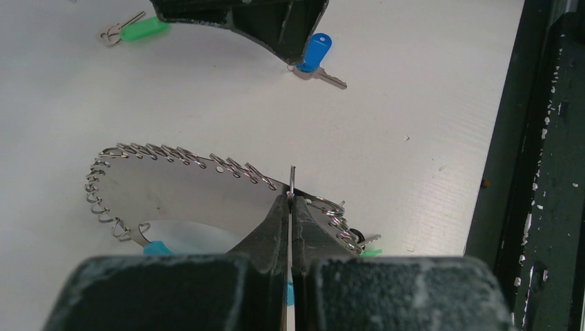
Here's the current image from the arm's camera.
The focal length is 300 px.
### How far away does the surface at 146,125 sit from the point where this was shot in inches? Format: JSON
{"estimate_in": 10.5}

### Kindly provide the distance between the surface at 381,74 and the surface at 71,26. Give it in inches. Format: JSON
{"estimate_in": 12.4}

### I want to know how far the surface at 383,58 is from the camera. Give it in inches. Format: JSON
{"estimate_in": 11.3}

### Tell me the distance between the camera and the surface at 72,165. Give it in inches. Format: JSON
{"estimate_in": 10.0}

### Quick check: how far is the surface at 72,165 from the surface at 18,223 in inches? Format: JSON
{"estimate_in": 2.3}

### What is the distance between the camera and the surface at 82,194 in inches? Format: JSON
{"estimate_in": 9.7}

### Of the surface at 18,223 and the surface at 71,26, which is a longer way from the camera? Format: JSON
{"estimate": "surface at 71,26"}

